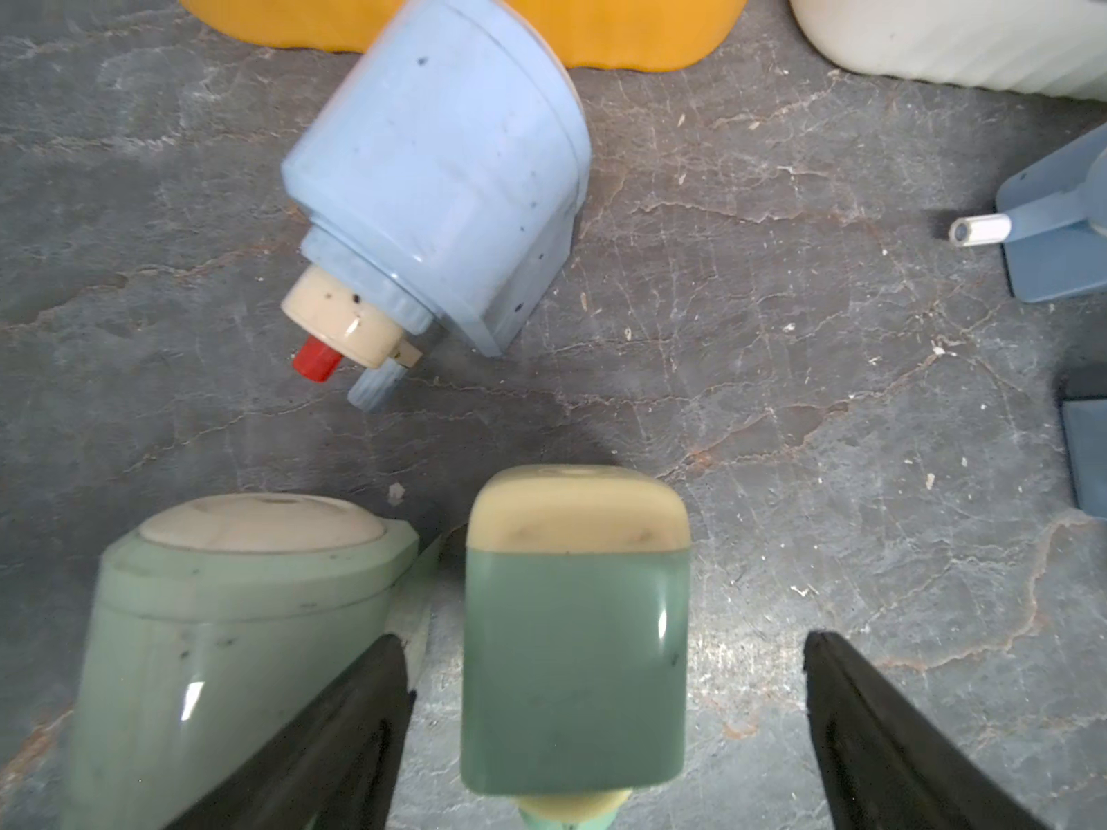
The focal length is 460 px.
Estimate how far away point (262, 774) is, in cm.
6.4
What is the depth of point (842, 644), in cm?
8.8
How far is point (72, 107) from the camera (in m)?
0.17
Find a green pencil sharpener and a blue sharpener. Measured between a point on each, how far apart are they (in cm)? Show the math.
Green pencil sharpener: at (573, 647), depth ≈ 10.2 cm
Blue sharpener: at (440, 178), depth ≈ 9.7 cm
Difference across the image ≈ 9.8 cm
Depth difference = 10.2 − 9.7 = 0.5 cm
Total distance = √(difference across the image² + depth difference²) = √(9.8² + 0.5²) = 9.8 cm
